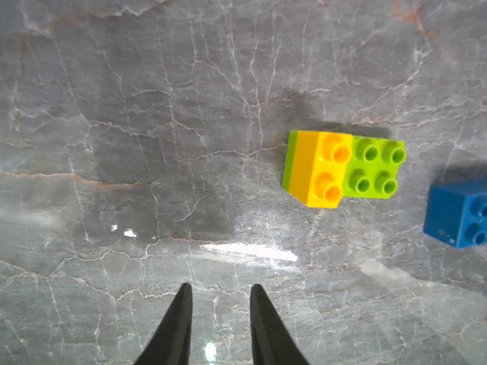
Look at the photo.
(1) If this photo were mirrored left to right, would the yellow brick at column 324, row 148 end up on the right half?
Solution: no
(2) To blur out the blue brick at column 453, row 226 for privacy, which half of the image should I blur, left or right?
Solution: right
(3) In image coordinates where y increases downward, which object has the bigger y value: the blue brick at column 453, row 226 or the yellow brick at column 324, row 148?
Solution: the blue brick
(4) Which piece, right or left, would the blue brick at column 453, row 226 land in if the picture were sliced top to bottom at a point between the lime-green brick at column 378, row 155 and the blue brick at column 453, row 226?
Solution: right
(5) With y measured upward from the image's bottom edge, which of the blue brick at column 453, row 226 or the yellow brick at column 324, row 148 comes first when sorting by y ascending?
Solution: the blue brick
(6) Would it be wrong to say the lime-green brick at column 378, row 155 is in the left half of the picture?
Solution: yes
